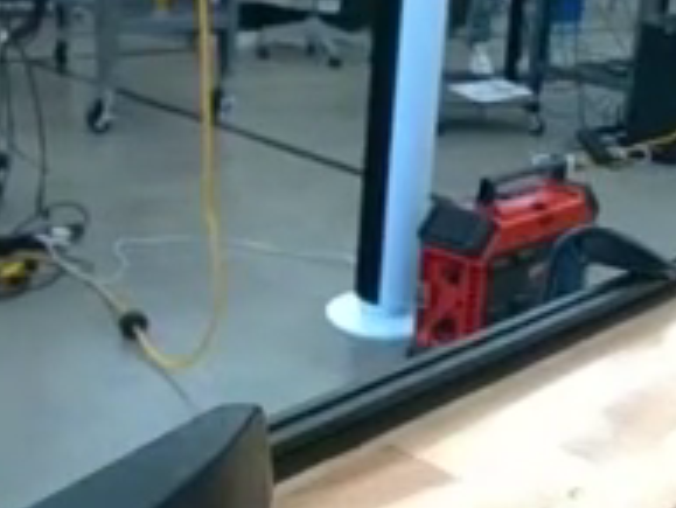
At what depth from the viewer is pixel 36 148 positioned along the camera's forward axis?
3831 mm

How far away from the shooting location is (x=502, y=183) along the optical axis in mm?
2561

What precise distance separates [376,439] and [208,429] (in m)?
0.427

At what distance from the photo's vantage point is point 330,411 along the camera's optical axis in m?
0.514

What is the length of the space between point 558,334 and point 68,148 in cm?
343.9

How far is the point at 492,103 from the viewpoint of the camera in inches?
172.30

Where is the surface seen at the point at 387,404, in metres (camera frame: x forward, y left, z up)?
(0.532, -0.025, -0.070)

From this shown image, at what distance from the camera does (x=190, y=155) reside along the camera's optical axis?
3.924 m

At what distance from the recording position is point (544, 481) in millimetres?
489

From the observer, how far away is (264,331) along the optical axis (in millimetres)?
2645

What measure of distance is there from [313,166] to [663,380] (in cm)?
337.2

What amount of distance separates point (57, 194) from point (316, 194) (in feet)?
2.482

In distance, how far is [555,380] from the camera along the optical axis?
0.587 m

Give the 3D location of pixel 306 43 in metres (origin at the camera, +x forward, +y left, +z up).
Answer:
(5.401, 0.122, 0.978)

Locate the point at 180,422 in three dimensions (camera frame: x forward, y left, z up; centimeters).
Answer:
(223.8, 28.6, -32.0)

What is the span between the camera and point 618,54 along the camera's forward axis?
16.558 ft
